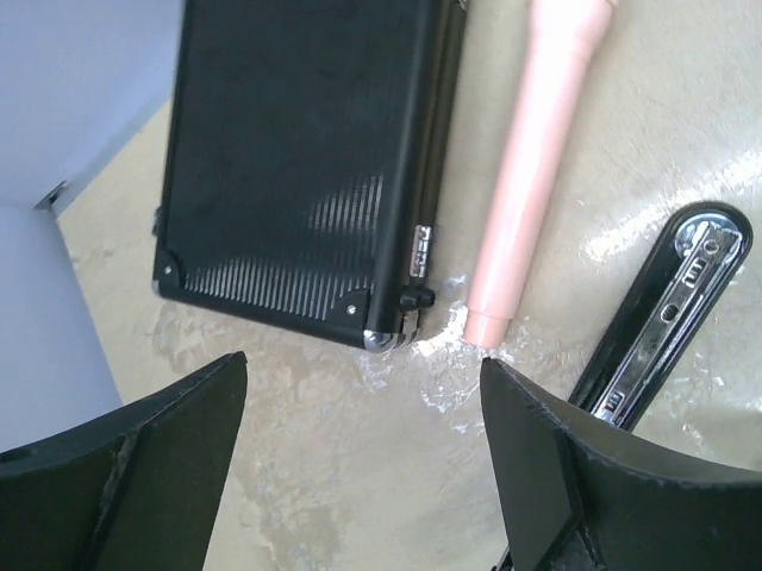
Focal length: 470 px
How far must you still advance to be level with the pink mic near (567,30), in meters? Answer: I'd say 0.186 m.
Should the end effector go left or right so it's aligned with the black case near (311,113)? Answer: Hmm, left.
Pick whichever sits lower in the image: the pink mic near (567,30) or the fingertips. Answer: The fingertips are lower in the image.
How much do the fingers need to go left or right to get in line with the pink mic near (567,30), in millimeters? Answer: I'd say 105 mm right.
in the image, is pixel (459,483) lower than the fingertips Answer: Yes.
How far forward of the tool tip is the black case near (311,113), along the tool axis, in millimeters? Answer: Still 195 mm.
